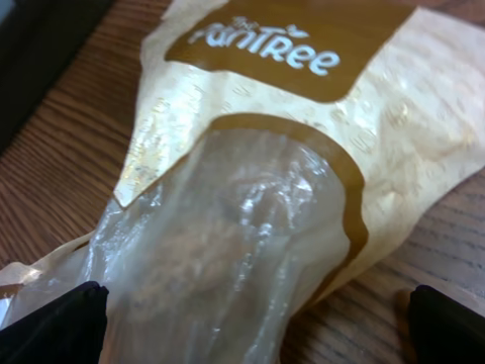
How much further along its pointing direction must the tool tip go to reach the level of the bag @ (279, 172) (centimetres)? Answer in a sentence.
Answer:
Along where the gripper points, the separation between its tips and the bag @ (279, 172) is 1.0 cm.
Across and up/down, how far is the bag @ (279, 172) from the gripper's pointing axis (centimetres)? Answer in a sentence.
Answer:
The gripper should go 0.4 cm to the right and 3.6 cm up.
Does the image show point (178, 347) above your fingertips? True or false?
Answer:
False.
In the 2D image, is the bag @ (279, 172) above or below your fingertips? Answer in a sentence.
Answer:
The bag @ (279, 172) appears above the fingertips in the 2D image.
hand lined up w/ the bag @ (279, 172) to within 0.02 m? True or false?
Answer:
False
